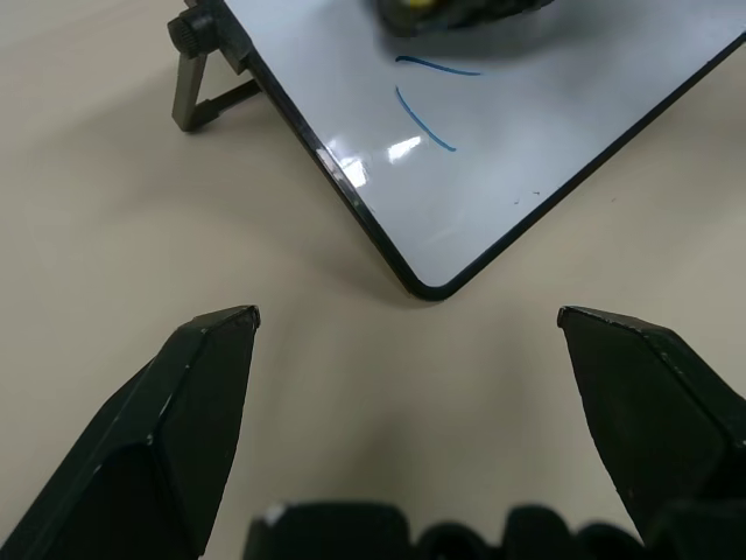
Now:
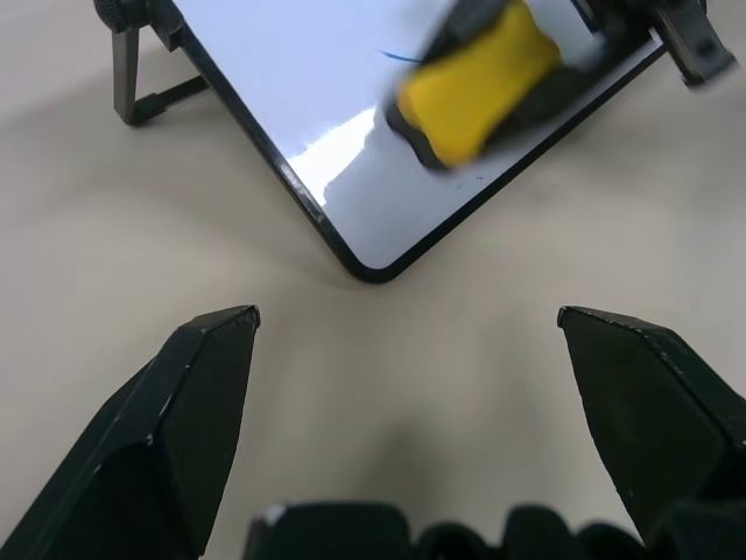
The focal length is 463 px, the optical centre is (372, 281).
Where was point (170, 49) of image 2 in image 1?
[238, 72]
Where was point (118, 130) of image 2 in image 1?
[174, 137]
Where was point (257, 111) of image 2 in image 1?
[318, 128]
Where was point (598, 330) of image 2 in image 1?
on the gripper
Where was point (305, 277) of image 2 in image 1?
[362, 291]
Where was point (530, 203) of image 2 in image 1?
[589, 217]
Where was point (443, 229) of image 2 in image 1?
[500, 245]
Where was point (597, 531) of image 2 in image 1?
on the gripper
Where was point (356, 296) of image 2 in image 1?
[412, 313]
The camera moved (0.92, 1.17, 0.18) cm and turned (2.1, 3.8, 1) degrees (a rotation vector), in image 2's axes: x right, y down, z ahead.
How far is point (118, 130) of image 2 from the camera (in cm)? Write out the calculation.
In image 1: (174, 137)
Lens distortion: small
Without the rotation = (174, 137) rotated by (-2.1, -3.8, -1) degrees = (137, 155)
Disparity in y = 155 - 130 = 25 px
Pixels from centre = 155 - 281 = -126 px
Depth = (focal length · move down - pixels from centre · move ahead) / disparity = (463 · 1.17 - (-126) · 0.18) / 25 = (541.71 - (-22.68)) / 25 = 564.39 / 25 = 22.6 cm
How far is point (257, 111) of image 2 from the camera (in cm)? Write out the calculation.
In image 1: (318, 128)
Lens distortion: small
Without the rotation = (318, 128) rotated by (-2.1, -3.8, -1) degrees = (285, 146)
Disparity in y = 146 - 111 = 35 px
Pixels from centre = 146 - 281 = -135 px
Depth = (focal length · move down - pixels from centre · move ahead) / disparity = (463 · 1.17 - (-135) · 0.18) / 35 = (541.71 - (-24.3)) / 35 = 566.01 / 35 = 16.2 cm
